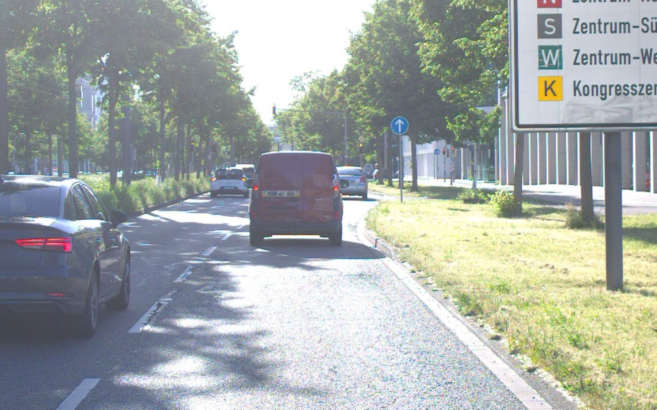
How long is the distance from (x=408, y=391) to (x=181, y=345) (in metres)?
3.23

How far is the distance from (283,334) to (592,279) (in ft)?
21.6

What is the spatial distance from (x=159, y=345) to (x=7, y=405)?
353cm

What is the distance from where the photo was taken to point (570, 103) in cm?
1764

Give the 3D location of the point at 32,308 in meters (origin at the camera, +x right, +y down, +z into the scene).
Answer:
(-2.29, 0.80, 12.06)

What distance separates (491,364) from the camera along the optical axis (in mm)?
12468

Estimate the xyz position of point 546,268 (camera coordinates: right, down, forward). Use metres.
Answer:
(2.94, 0.86, 21.23)

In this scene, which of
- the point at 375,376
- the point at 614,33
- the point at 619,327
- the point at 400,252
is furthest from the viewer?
the point at 400,252

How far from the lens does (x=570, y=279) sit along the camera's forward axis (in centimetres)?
1974

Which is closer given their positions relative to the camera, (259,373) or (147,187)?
(259,373)

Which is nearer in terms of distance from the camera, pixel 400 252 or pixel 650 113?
pixel 650 113

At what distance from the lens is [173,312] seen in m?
16.6

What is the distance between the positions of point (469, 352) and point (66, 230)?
3.50 meters

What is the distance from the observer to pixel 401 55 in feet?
260

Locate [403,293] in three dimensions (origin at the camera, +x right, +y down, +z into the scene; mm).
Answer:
(908, 1069, 18931)

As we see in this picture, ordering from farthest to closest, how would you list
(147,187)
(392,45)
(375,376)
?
(392,45), (147,187), (375,376)

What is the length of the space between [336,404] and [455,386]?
4.00ft

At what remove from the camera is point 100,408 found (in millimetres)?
10033

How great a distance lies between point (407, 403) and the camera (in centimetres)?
1042

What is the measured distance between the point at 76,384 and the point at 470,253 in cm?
1354

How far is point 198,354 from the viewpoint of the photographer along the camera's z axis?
1297cm

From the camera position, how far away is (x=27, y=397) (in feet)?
34.8

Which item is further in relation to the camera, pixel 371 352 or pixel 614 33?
pixel 614 33
